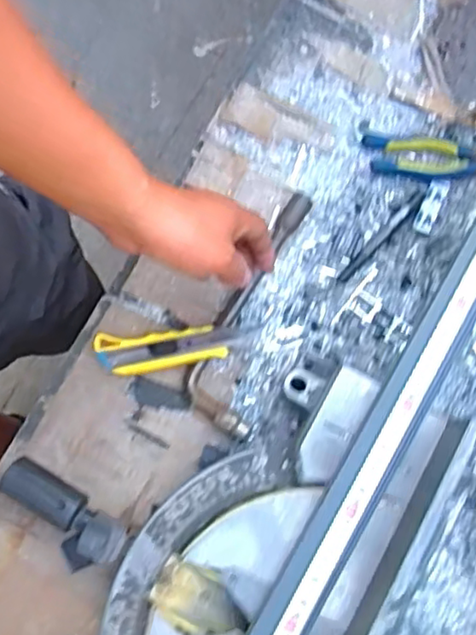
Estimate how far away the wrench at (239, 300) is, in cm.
64.7
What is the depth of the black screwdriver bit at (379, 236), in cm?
66.2
